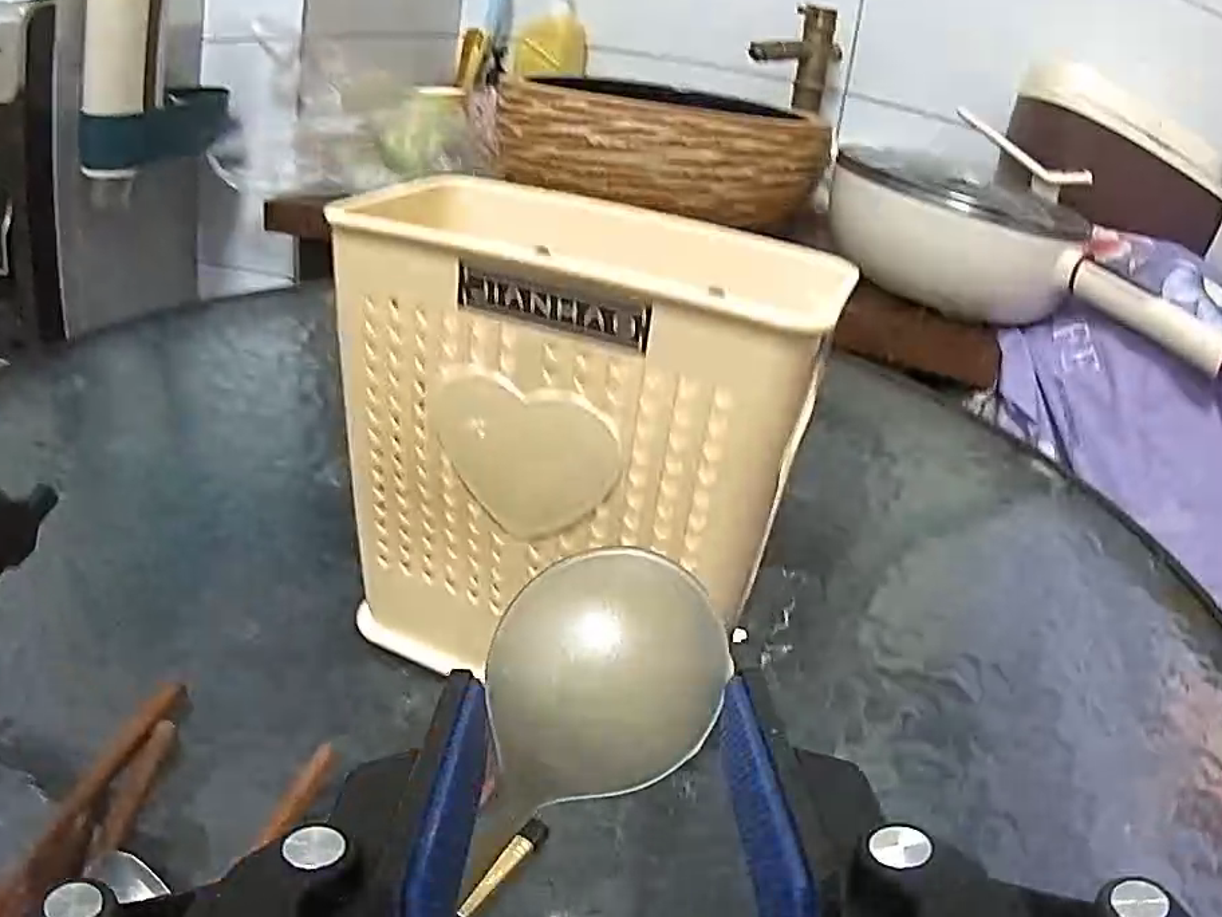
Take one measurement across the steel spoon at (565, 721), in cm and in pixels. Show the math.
Real size ~ 3.6 cm
Edges: (498, 624), (618, 797)
Size in pixels = sqrt((618 - 498)**2 + (797 - 624)**2) = 211 px
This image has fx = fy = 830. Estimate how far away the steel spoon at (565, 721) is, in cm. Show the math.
Depth = focal length * real size / size in pixels = 830 * 3.6 / 211 = 14.2 cm
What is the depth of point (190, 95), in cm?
77.7
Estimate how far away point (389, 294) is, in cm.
21.8
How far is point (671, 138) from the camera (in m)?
0.734
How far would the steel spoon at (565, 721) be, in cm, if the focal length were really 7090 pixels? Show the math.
Depth = focal length * real size / size in pixels = 7090 * 3.6 / 211 = 121.0 cm
